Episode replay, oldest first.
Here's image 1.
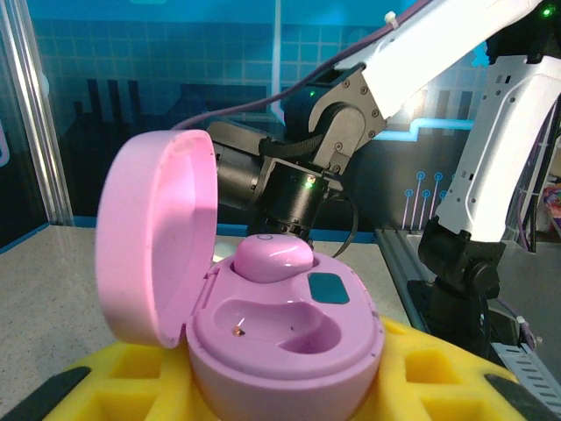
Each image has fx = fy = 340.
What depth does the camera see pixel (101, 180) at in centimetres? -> ~75.8 cm.
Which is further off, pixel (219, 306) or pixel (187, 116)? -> Pixel (187, 116).
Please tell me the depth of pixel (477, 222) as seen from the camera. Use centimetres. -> ~37.4 cm.
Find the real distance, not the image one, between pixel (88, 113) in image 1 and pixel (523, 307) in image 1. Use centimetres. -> ~87.4 cm.
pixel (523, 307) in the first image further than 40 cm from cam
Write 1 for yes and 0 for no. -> 1
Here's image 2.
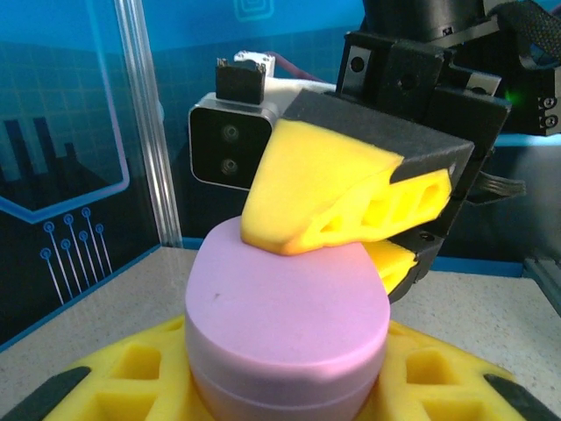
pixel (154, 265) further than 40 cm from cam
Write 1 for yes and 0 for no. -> 1
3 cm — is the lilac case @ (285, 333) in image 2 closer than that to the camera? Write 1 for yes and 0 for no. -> 0
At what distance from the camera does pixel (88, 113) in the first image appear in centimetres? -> ~71.4 cm.
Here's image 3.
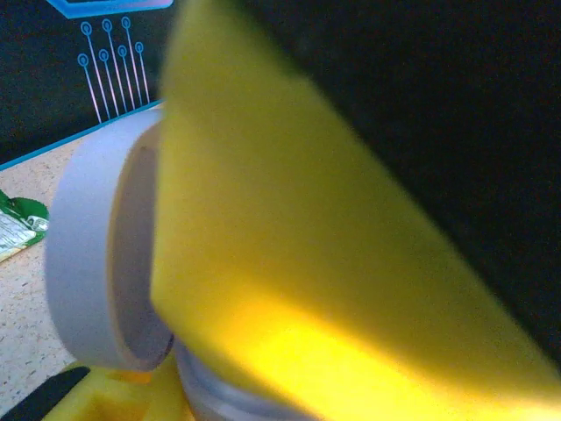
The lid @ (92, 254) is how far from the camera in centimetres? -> ~4.0 cm.
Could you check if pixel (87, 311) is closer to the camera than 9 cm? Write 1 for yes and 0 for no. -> 1
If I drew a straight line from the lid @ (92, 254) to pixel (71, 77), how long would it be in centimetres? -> ~55.9 cm.
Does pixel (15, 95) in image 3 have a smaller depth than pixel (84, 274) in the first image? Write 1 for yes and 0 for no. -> 1
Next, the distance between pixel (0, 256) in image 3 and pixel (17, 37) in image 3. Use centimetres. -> ~29.1 cm.
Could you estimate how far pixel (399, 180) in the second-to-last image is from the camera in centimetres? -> ~8.3 cm.
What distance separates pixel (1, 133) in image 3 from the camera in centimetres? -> ~42.6 cm.
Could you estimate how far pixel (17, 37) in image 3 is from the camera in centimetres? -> ~41.1 cm.
